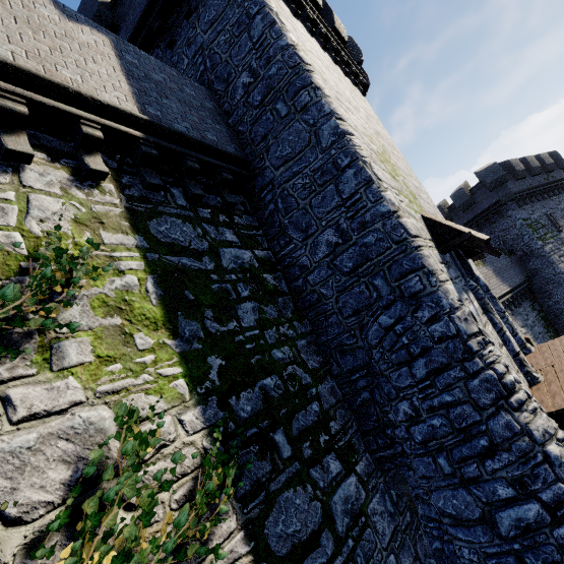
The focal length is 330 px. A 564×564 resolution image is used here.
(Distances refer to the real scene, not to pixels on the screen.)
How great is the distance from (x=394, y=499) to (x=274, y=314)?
456cm

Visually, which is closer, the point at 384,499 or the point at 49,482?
the point at 49,482

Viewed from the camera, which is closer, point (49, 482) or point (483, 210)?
point (49, 482)

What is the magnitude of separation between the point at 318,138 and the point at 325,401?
577cm

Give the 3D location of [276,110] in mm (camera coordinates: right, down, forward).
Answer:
(-116, -4233, 8040)

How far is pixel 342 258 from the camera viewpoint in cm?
714

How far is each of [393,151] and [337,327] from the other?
346 inches

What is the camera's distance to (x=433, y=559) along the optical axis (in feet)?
21.6

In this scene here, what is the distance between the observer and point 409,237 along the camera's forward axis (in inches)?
254

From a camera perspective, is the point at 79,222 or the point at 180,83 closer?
the point at 79,222

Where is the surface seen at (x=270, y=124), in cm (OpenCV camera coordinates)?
(-27, -394, 816)

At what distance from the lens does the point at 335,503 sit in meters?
5.47

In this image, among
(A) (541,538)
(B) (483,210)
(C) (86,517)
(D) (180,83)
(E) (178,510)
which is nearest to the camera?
(C) (86,517)

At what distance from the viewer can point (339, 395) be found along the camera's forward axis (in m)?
7.12

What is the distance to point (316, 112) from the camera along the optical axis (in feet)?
24.3

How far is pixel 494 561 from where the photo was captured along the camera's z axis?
16.1 feet

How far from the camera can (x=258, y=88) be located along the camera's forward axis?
27.4ft

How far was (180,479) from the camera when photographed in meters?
3.91

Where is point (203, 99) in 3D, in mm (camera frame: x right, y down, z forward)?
(-2031, -4772, 8552)

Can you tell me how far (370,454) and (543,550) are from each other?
116 inches

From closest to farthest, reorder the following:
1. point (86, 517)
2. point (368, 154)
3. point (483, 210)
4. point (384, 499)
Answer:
point (86, 517) < point (384, 499) < point (368, 154) < point (483, 210)

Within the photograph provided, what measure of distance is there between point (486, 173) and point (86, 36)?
2809cm

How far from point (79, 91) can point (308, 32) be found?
9.76m
